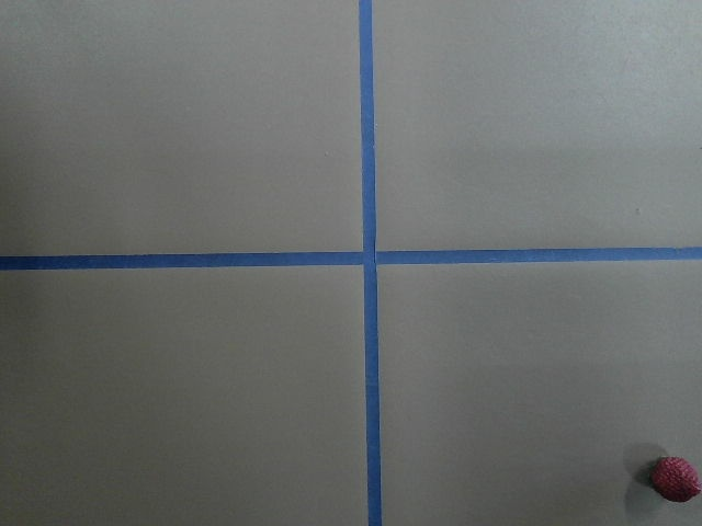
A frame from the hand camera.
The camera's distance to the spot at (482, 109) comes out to 0.387 metres.
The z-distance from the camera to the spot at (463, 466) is 0.377 metres.
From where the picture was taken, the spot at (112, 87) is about 0.379 metres away.
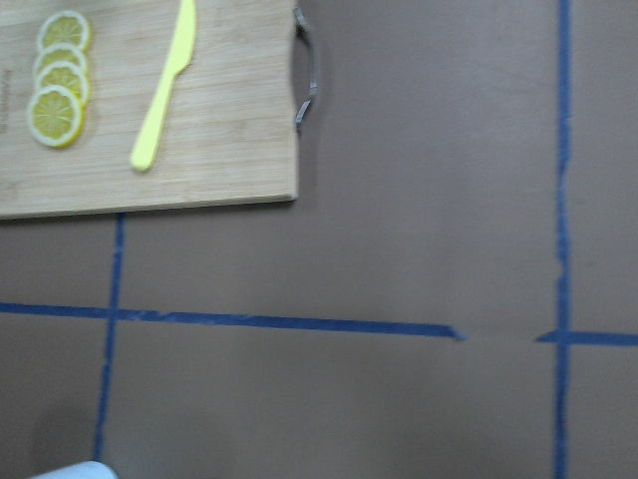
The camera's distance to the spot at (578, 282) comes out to 0.364 metres.
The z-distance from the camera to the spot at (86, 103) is 0.452 metres.
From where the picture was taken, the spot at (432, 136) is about 0.400 metres away.
